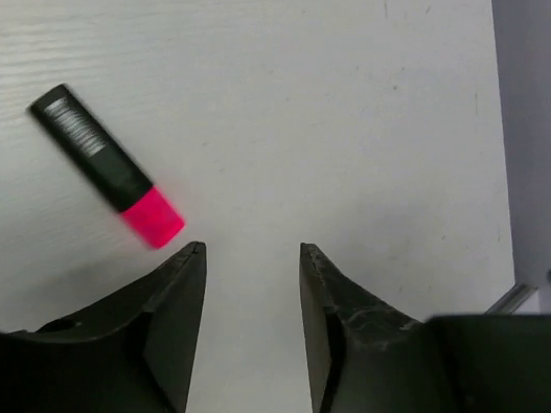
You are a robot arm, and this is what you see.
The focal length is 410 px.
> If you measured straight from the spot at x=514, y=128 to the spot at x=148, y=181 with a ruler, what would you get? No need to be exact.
51 centimeters
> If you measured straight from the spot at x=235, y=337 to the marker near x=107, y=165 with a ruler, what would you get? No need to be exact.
15 centimeters
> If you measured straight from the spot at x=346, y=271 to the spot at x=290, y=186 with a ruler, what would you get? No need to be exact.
10 centimeters
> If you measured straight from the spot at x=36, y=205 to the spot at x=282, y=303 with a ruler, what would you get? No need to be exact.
19 centimeters
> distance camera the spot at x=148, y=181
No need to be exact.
24 centimeters
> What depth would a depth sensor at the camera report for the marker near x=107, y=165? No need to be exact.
22 centimeters
